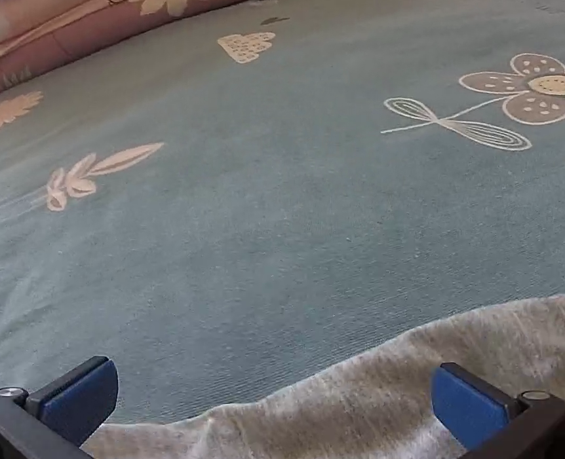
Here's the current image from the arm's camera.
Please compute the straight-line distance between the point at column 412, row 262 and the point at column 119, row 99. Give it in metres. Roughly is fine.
That's roughly 0.42 metres.
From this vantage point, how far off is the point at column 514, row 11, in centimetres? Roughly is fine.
52 centimetres from the camera.
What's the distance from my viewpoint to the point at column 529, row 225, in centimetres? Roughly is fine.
It's about 23 centimetres away.
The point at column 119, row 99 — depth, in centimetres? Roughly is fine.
It's about 53 centimetres away.
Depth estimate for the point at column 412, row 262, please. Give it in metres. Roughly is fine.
0.23 metres.
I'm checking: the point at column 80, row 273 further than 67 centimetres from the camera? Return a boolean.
false
